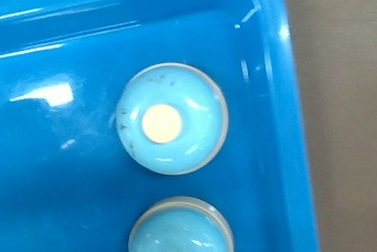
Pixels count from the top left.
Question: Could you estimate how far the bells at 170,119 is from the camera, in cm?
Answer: 21.7

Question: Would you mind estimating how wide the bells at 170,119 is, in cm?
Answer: 6.1

